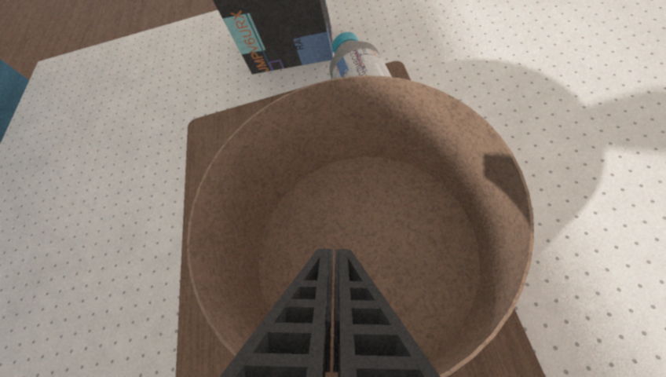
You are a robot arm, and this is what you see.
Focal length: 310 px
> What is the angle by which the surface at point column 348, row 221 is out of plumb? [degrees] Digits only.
90
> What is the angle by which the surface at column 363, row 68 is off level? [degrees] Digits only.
1
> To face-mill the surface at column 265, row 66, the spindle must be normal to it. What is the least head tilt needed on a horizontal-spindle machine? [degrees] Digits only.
0
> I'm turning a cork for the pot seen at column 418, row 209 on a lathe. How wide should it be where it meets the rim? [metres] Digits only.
0.186
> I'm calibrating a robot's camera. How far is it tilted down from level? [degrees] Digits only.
61
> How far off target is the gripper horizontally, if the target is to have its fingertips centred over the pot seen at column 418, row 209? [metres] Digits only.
0.050
